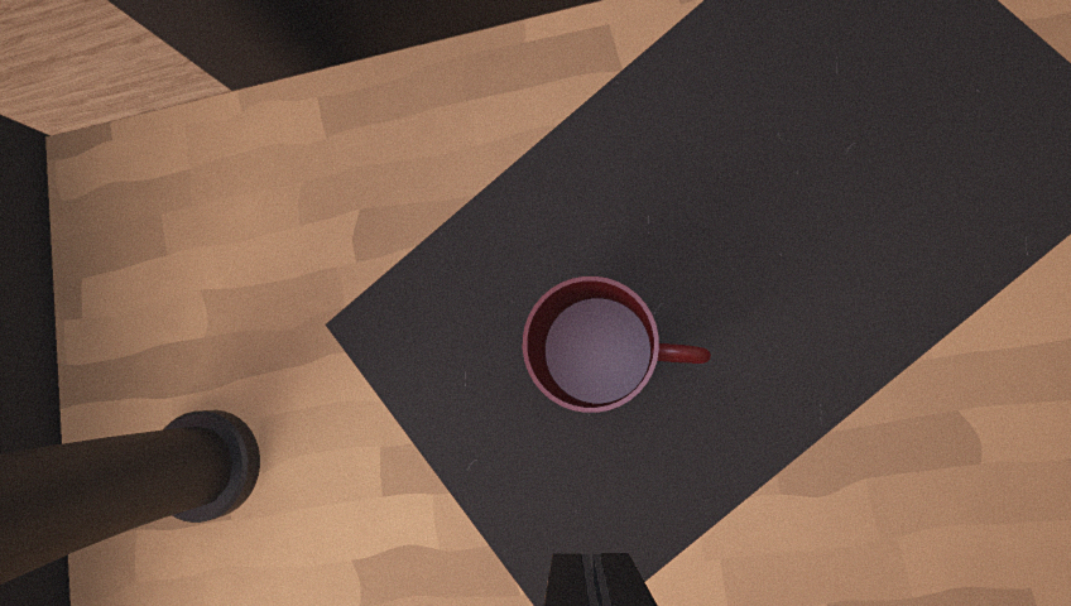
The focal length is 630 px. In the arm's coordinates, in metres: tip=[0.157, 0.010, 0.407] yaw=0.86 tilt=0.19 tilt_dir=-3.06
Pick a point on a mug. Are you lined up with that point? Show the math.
Mug: pixel (595, 345)
Going straight down, the gripper lands at: (620, 437)
Error right in the picture ≈ -0.017 m
Error up in the picture ≈ 0.071 m
Picture right, in the arm's axes = (cos(yaw), sin(yaw)) = (cos(0.86), sin(0.86)) = (0.652, 0.758)
Picture up, in the arm's axes = (-sin(yaw), cos(yaw)) = (-0.758, 0.652)
Move = error right × picture right + error up × picture up = -0.017 × (0.652, 0.758) + 0.071 × (-0.758, 0.652) = (-0.065, 0.033) m
Goal = tip + move = (0.157, 0.010) + (-0.065, 0.033) = (0.092, 0.043) m
Distance to move = √((-0.065)² + 0.033²) = 0.073 m
Lined up (within 0.02 m)? 0.073 ≥ 0.02, so no
